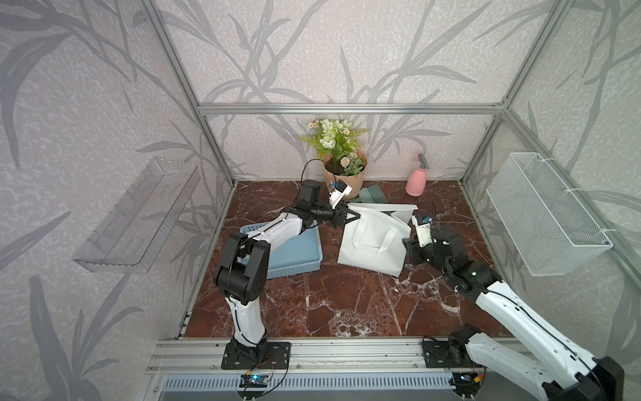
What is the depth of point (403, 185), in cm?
121.5
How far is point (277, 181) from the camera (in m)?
1.242
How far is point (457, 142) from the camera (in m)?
1.119
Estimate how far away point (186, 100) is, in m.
0.909
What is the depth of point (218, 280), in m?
0.512
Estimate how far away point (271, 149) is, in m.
1.137
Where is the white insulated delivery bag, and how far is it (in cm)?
(373, 240), 86.7 cm
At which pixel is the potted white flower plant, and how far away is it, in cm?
(338, 142), 94.3 cm
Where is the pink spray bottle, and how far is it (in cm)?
(416, 186), 114.6 cm
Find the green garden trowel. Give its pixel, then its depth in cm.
(374, 193), 116.0 cm
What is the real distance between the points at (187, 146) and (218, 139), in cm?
16.3
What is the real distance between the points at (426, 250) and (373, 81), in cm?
63.2
